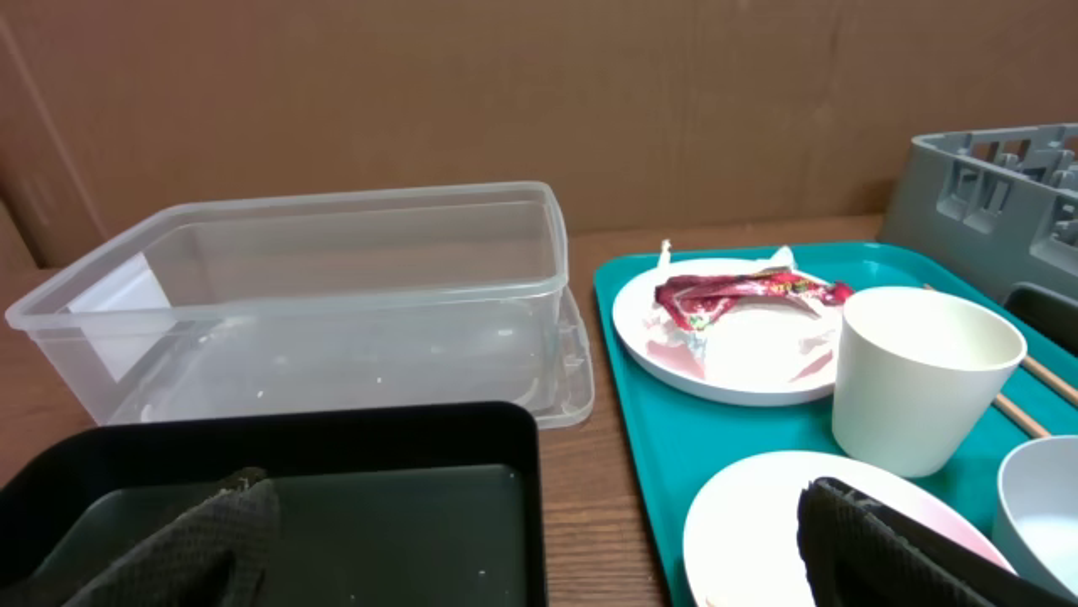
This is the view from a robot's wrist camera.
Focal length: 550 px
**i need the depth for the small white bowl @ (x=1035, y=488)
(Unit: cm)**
25.6 centimeters

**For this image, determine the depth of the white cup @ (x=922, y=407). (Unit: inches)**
10.3 inches

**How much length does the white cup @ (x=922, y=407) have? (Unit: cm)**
10.0 centimeters

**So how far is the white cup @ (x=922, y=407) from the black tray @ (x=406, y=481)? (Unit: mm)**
272 millimeters

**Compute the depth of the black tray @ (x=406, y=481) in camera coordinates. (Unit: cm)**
31.4 centimeters

